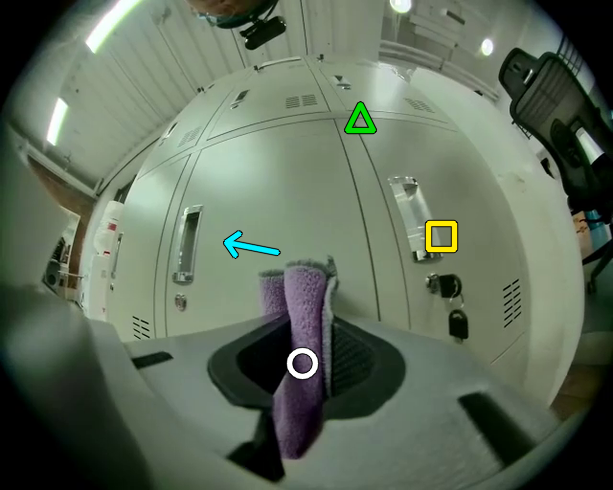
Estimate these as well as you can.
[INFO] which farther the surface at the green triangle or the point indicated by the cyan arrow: the surface at the green triangle
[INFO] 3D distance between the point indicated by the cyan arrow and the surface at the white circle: 141 millimeters
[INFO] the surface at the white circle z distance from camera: 83 millimeters
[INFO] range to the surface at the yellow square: 130 millimeters
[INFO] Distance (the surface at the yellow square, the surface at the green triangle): 235 millimeters
